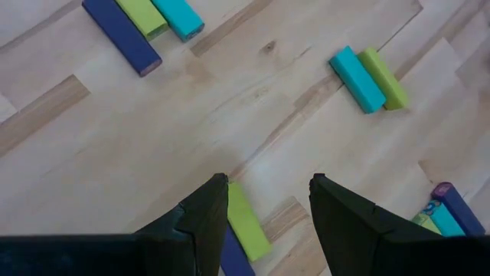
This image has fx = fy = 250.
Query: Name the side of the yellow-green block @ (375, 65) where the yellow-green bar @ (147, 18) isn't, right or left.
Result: Right.
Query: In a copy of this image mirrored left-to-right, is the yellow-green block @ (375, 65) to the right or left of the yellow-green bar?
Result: Left.
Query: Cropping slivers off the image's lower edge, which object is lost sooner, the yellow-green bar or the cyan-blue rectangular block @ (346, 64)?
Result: The cyan-blue rectangular block.
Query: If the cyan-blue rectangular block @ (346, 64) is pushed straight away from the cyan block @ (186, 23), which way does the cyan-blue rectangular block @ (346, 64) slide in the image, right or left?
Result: Right.
